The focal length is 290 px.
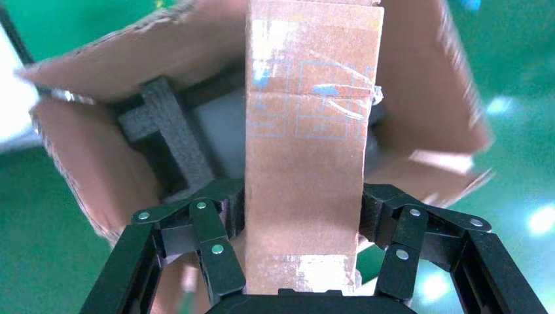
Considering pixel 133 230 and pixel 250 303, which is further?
pixel 133 230

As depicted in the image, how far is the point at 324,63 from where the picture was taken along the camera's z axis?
0.382ft

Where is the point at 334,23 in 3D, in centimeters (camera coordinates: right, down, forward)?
(2.2, -5.5, 11.4)

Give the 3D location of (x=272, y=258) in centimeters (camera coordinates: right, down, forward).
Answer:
(-0.3, 4.4, 12.6)

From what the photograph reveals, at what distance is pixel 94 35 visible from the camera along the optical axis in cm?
44.3

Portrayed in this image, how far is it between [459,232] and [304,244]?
0.060 meters

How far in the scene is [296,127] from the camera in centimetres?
11.9

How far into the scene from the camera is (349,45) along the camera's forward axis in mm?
116

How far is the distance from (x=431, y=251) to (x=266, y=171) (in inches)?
2.78

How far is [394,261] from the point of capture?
0.084 metres

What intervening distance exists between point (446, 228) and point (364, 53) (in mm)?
75

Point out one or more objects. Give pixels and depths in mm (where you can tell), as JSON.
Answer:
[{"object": "carton", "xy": [419, 78]}, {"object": "box", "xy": [308, 130], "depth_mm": 120}]

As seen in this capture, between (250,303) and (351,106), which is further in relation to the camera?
(351,106)

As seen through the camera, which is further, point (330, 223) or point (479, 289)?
point (330, 223)

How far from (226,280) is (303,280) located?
0.061 metres

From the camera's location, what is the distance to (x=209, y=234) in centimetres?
9.3

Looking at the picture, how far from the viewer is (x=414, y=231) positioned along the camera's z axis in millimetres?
97

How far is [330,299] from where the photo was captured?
0.071 meters
